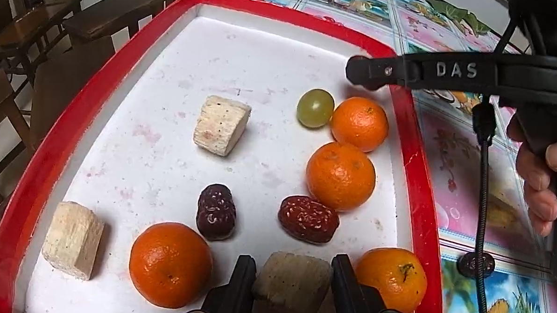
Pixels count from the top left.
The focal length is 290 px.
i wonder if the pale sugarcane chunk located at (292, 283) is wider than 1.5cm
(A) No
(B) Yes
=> (B)
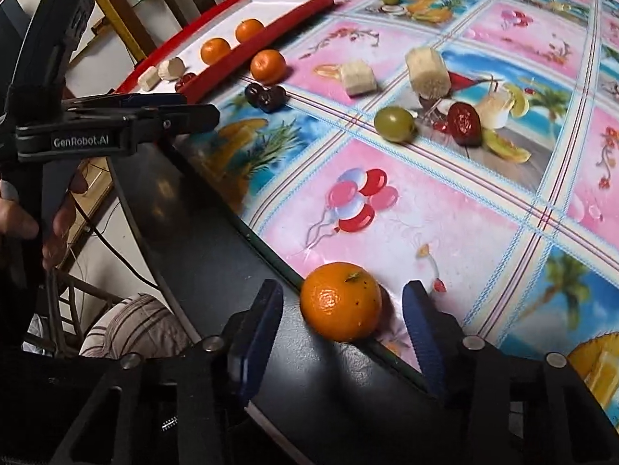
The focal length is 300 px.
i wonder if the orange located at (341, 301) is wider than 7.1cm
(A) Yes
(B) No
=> (B)
